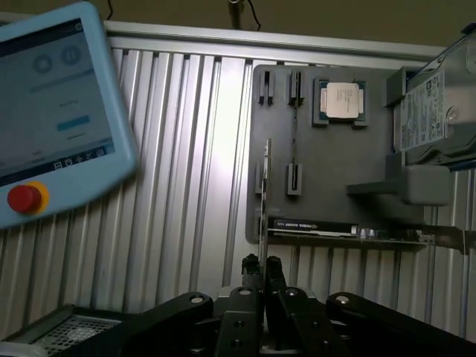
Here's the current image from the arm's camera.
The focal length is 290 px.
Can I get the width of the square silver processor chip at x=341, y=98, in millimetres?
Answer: Roughly 49 mm.
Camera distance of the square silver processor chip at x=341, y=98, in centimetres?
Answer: Roughly 33.6 cm.
